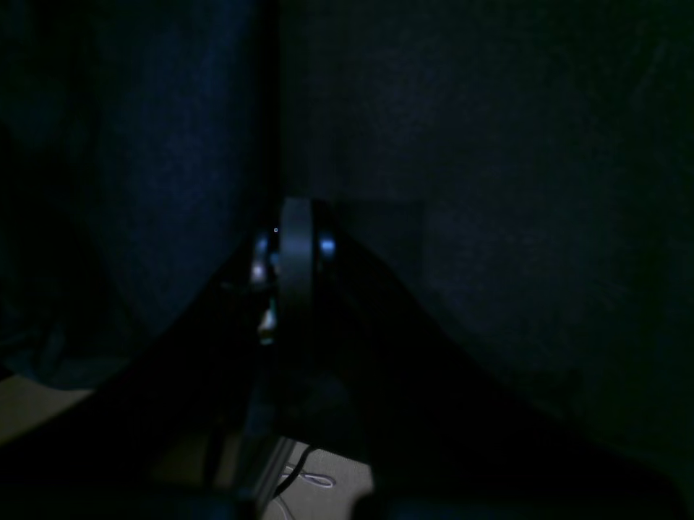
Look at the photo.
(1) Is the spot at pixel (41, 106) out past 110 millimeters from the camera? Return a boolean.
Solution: True
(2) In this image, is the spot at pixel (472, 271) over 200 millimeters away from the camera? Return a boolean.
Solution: False
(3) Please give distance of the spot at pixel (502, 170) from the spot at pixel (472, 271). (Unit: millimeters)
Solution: 39
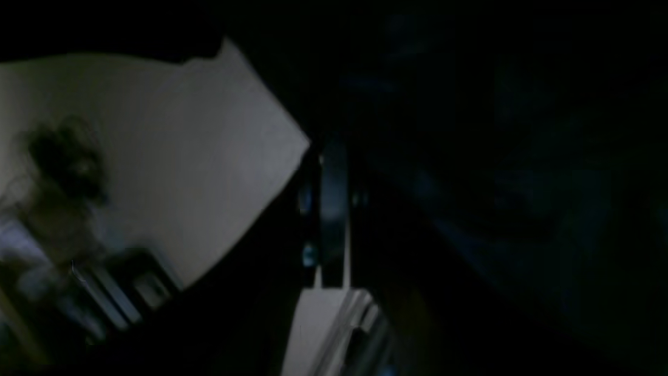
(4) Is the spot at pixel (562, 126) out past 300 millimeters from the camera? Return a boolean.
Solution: False
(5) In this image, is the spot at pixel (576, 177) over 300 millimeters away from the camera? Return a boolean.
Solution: False
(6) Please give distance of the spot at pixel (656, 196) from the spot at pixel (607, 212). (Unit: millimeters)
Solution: 19
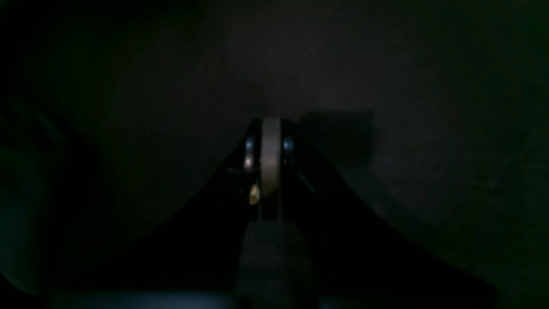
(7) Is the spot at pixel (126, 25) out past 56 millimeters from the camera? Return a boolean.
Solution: True
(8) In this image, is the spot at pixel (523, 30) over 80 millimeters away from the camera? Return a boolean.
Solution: True
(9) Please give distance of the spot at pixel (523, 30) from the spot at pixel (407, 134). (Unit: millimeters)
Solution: 63
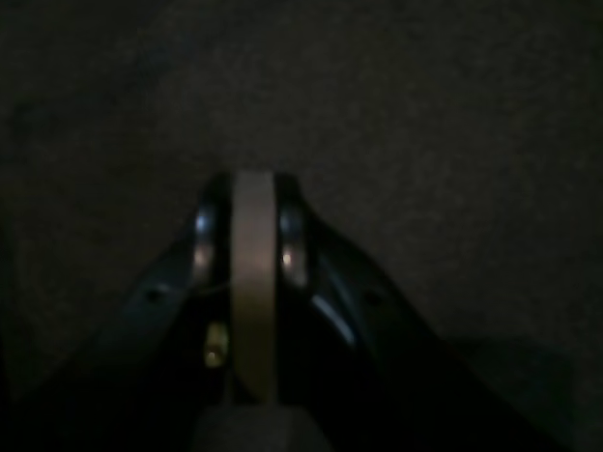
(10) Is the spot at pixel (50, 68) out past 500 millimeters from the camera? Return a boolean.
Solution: False
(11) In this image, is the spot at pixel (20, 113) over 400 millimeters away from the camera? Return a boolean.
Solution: False
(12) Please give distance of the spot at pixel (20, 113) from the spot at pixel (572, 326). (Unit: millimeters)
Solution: 204
